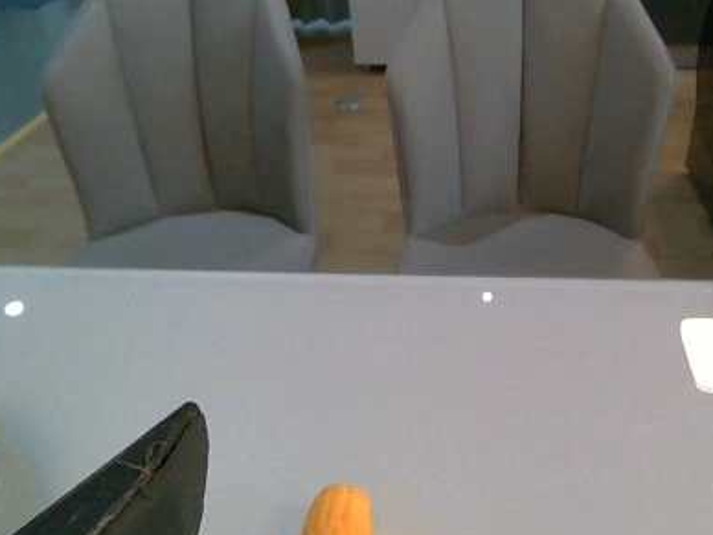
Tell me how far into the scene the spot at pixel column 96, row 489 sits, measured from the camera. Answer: 8.4 cm
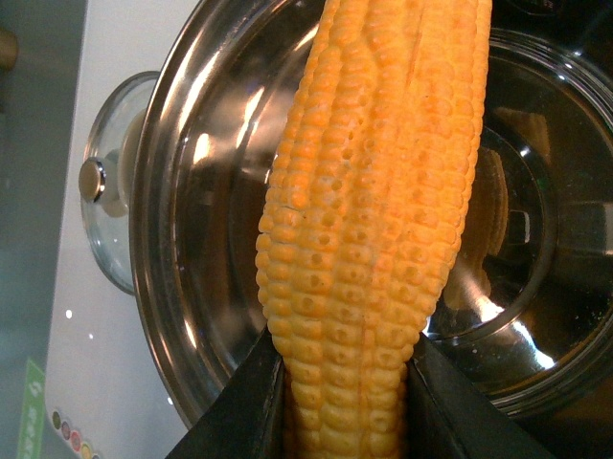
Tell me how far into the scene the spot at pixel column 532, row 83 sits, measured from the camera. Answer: 16.4 cm
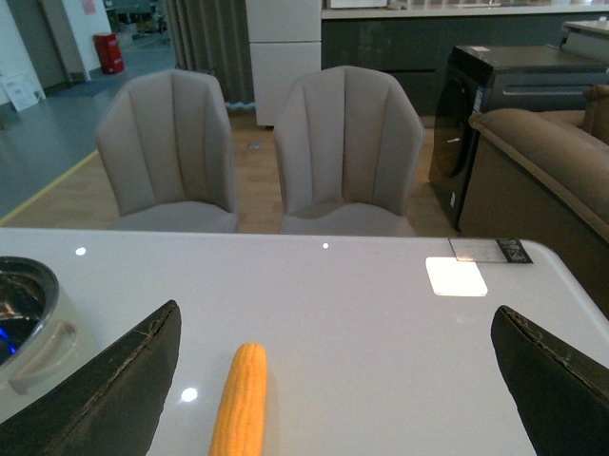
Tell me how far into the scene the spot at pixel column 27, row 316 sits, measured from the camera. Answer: 48.5 cm
